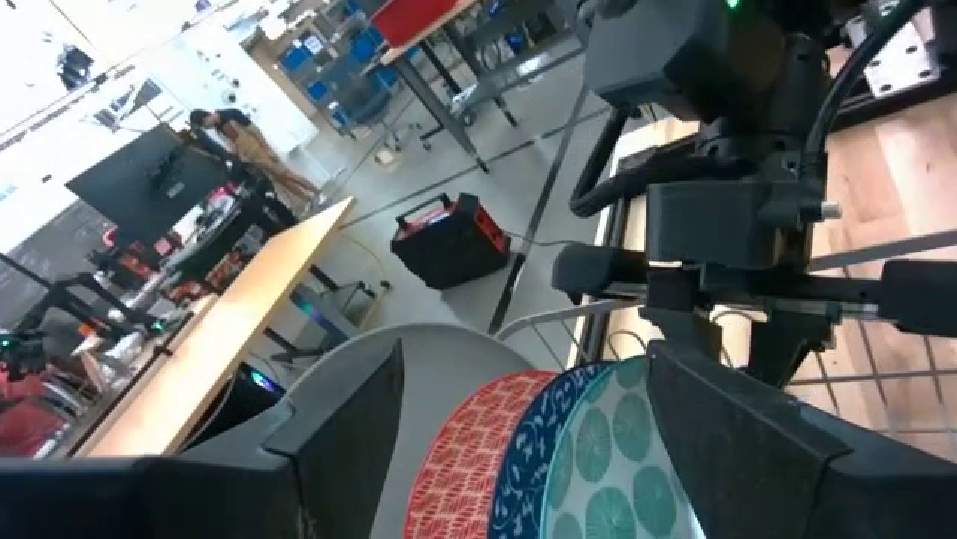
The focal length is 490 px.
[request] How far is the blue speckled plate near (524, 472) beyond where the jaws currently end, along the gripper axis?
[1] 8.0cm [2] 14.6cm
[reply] [1]
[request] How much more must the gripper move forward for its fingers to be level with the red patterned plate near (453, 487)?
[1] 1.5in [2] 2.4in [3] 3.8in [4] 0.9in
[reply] [3]
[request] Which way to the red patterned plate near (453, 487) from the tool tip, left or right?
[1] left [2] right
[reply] [1]
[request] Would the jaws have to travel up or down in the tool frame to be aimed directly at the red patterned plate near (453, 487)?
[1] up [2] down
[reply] [2]
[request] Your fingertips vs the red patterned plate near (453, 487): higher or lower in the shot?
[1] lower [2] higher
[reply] [2]
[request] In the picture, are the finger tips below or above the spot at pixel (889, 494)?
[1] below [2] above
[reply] [2]
